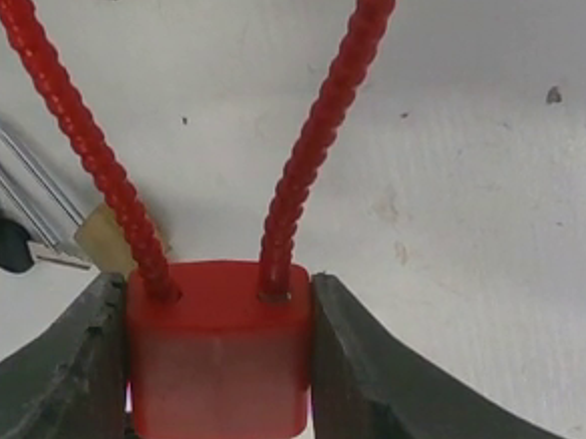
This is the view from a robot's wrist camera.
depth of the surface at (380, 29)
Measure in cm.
11.1
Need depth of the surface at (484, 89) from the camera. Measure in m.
0.182
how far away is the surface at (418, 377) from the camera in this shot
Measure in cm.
9.6
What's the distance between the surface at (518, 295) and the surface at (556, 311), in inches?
0.4
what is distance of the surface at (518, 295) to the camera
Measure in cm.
20.5
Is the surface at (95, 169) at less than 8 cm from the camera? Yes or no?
No.
